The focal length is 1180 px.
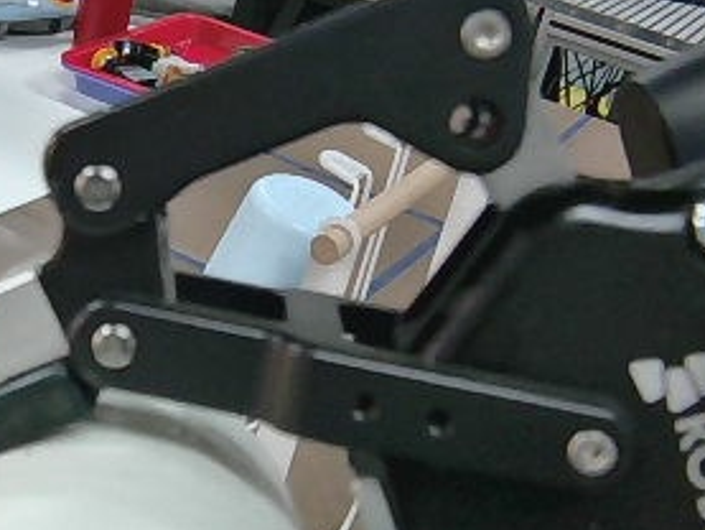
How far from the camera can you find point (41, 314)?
14.6 centimetres

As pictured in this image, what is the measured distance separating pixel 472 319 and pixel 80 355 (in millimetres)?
48

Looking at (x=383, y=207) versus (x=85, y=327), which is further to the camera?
(x=383, y=207)

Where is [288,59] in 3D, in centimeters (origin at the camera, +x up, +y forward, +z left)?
(2.4, 13.9, 0.8)

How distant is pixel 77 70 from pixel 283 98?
1.17 meters

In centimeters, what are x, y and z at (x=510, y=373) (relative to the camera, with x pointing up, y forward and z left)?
(-1.3, 14.7, -1.9)

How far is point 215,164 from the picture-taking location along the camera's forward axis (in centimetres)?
14.1

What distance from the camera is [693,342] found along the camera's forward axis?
146 mm

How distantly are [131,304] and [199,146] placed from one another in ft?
0.07

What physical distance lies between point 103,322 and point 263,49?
38 millimetres

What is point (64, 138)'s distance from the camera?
14.0cm

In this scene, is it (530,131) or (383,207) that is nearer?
(530,131)

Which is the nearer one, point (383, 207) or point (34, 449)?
point (34, 449)

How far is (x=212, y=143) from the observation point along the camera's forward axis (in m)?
0.14

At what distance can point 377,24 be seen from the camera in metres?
0.14

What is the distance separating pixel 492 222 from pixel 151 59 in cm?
121.7

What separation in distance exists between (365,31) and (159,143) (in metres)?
0.03

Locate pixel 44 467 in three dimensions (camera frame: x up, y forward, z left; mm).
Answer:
(-25, 143, 38)

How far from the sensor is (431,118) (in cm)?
14.2

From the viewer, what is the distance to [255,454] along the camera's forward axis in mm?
185

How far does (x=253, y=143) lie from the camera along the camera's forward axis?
0.461ft
